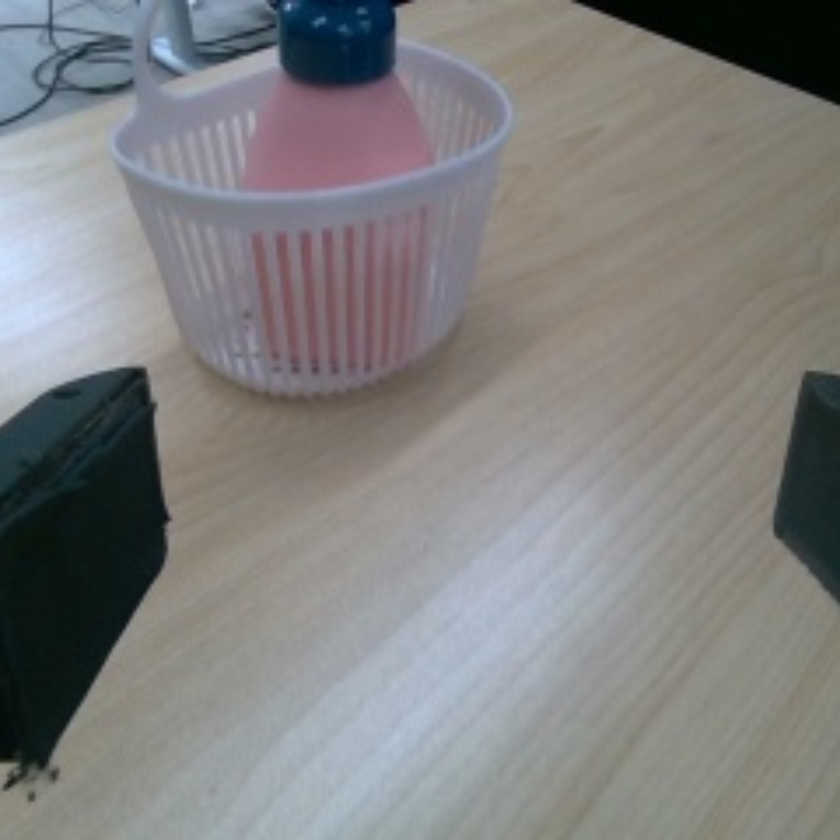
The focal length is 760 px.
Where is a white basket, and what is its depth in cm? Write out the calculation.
Position in the image: (316, 278)
Edge pixels: (146, 233), (489, 210)
Size in the image = √((489 − 146)² + (233 − 210)²) = 344 px
Actual size ≈ 12.1 cm
Distance = focal length × actual size ÷ size in the image = 760 × 12.1 ÷ 344 = 26.7 cm
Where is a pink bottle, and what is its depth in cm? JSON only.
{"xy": [337, 131], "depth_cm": 24.0}
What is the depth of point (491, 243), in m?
0.379
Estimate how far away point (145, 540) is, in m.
0.095
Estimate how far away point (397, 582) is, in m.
0.252
